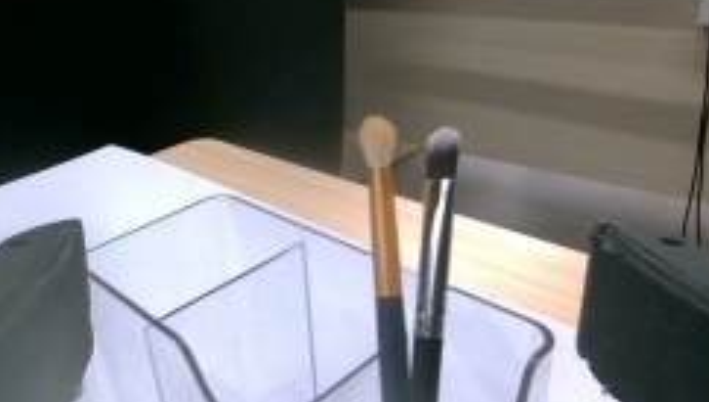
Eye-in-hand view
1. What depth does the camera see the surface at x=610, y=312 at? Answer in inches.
About 3.6 inches
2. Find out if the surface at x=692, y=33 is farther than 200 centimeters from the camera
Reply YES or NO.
NO
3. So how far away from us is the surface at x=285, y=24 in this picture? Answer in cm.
About 133.6 centimeters
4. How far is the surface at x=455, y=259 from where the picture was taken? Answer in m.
About 0.405 meters
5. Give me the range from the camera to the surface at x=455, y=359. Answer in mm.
About 173 millimeters
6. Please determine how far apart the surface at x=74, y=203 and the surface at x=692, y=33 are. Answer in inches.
About 45.8 inches
